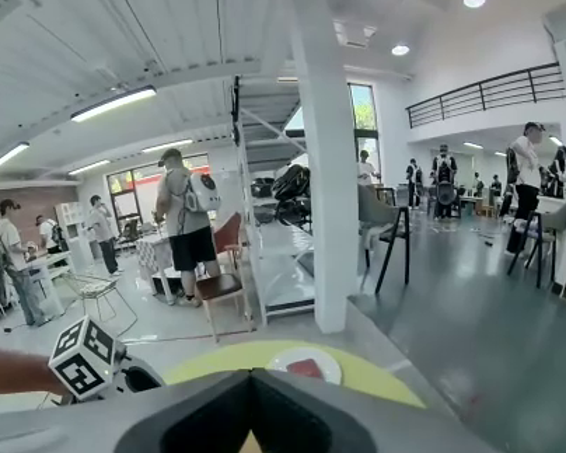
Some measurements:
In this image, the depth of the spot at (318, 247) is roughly 57.6 in.
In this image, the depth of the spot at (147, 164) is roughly 169.1 in.
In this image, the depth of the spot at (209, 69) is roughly 95.7 in.
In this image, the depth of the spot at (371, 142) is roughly 270.7 in.
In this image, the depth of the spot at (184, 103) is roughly 127.4 in.
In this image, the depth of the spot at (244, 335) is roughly 59.6 in.
